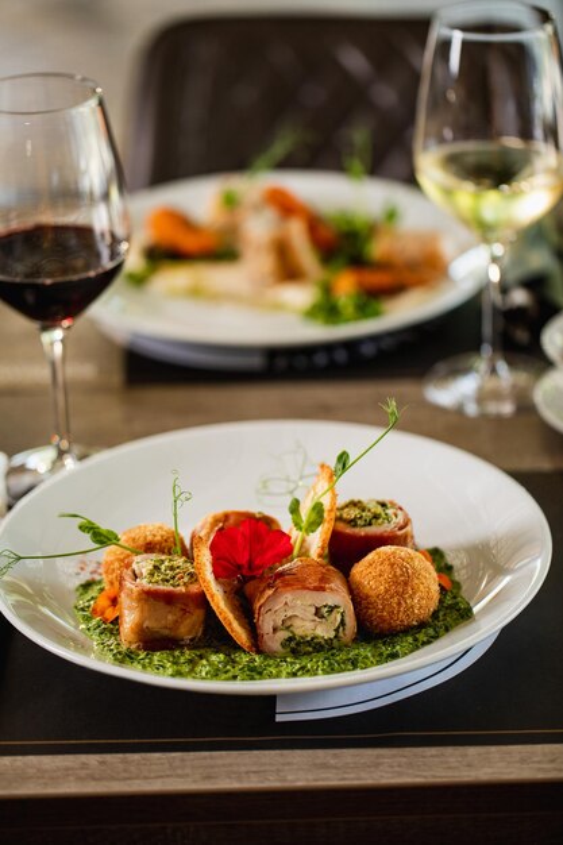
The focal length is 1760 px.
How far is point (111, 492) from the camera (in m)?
0.95
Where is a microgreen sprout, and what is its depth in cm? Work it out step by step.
Position in the image: (339, 471)
Opposite edges: (293, 556), (396, 402)
Apparent span = √((396 − 293)² + (556 − 402)²) = 185 px
True span ≈ 8.8 cm
Depth = focal length × true span / apparent span = 1760 × 8.8 / 185 = 83.7 cm
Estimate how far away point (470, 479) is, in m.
0.94
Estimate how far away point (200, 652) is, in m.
0.80
